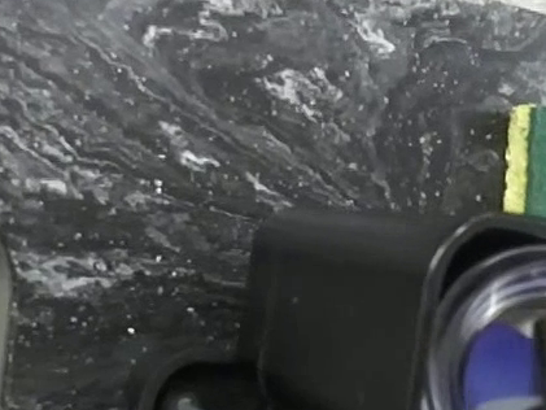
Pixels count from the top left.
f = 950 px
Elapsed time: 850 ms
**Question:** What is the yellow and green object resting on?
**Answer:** It is on the dark marbled surface.

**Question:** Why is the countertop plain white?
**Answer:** It isn't; the surface is dark with pale streaks and speckles.

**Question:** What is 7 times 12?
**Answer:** 7 times 12 is 84.

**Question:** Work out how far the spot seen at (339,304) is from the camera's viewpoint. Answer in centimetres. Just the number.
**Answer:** 21.6

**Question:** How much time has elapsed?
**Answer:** 850 ms

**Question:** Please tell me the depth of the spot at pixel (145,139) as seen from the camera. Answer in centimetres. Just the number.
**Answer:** 31.9

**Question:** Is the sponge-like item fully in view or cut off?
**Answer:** Cut off by the right edge

